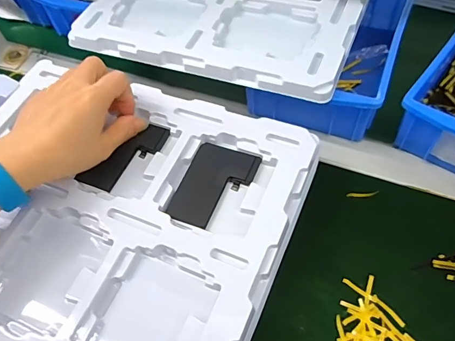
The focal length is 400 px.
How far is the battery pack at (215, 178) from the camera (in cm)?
34.1
